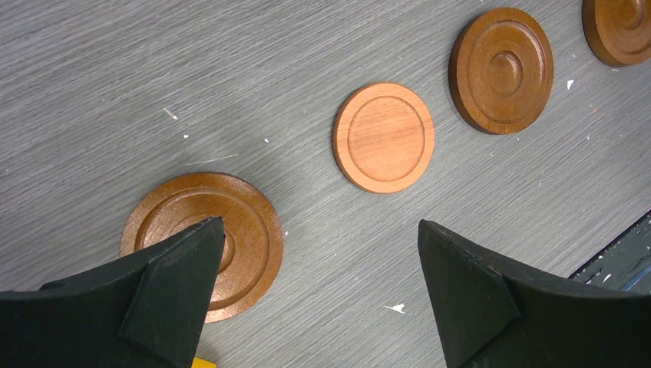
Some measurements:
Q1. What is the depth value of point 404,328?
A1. Close to 30.5 cm.

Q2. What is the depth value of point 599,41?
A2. Close to 32.2 cm.

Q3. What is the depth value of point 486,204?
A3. Close to 31.6 cm.

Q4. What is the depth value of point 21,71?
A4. Close to 19.8 cm.

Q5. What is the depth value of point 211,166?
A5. Close to 23.7 cm.

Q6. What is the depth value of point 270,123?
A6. Close to 24.6 cm.

